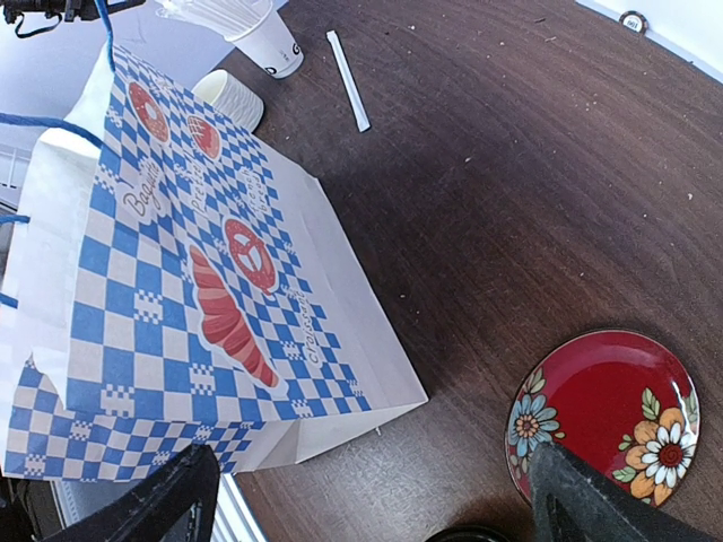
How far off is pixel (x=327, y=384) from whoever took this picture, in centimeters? about 20.6 cm
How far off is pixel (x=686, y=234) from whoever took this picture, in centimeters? about 25.3 cm
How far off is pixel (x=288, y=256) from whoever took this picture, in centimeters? about 26.9 cm
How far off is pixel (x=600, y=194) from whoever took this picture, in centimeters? about 29.8 cm
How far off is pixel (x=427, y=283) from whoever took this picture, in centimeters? about 34.5 cm
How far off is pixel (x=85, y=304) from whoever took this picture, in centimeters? about 9.5 cm
